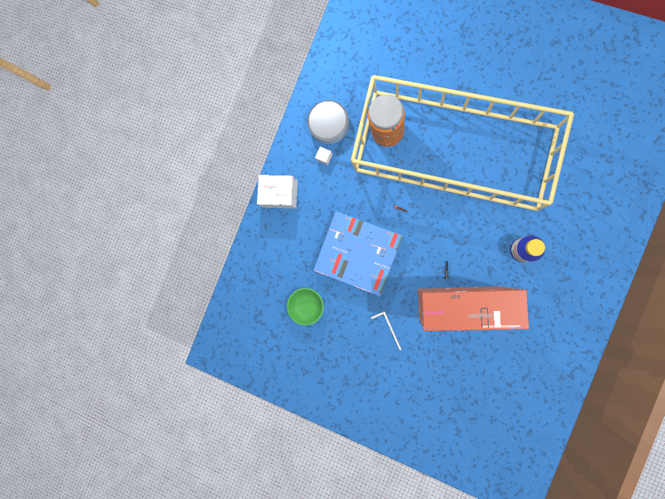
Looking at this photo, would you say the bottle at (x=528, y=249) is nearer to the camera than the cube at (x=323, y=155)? yes
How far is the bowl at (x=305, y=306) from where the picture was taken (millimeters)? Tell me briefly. About 1003 millimetres from the camera.
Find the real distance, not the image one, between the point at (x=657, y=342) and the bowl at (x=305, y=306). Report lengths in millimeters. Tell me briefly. Somewhere around 654 millimetres.
